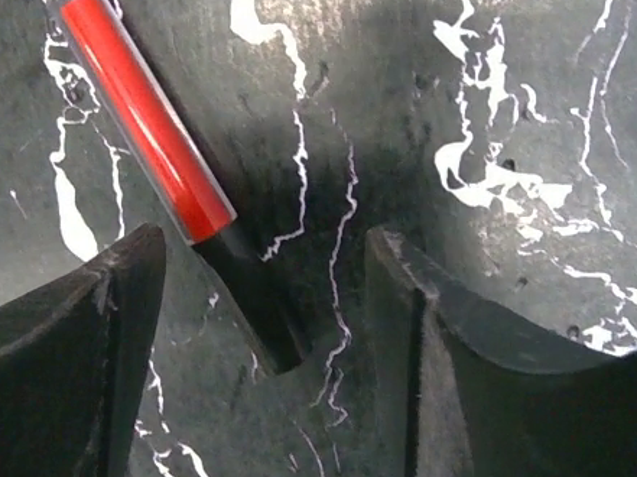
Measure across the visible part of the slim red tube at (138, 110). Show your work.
True size: about 1.2 cm
Endpoints: (119, 122), (163, 95)
Size in pixels = sqrt((163 - 119)^2 + (122 - 95)^2) = 52 px
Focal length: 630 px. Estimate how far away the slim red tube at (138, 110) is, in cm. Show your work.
Depth = focal length * true size / size in pixels = 630 * 1.2 / 52 = 14.5 cm
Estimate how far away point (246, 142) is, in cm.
15.4
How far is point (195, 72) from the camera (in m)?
0.152
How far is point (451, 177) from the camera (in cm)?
14.8
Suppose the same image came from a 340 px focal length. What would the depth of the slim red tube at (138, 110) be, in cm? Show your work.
Depth = focal length * true size / size in pixels = 340 * 1.2 / 52 = 7.8 cm
